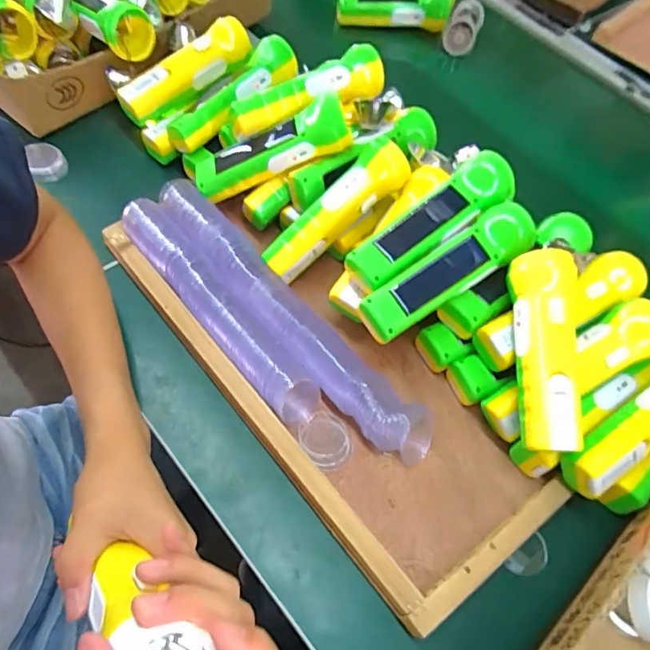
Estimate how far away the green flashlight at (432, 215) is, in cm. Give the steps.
Edges: (350, 271), (510, 165)
Actual span ~ 17.6 cm
Span in pixels = sqrt((510 - 350)**2 + (271 - 165)**2) = 192 px
Focal length ~ 490 px
Distance from the camera = focal length * actual span / span in pixels = 490 * 17.6 / 192 = 44.9 cm
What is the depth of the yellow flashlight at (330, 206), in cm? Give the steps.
Edges: (268, 267), (403, 153)
Actual span ~ 17.4 cm
Span in pixels = sqrt((403 - 268)**2 + (267 - 153)**2) = 177 px
Distance from the camera = focal length * actual span / span in pixels = 490 * 17.4 / 177 = 48.2 cm
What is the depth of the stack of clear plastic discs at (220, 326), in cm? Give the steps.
Edges: (127, 204), (310, 417)
Actual span ~ 27.5 cm
Span in pixels = sqrt((310 - 127)**2 + (417 - 204)**2) = 281 px
Distance from the camera = focal length * actual span / span in pixels = 490 * 27.5 / 281 = 48.0 cm
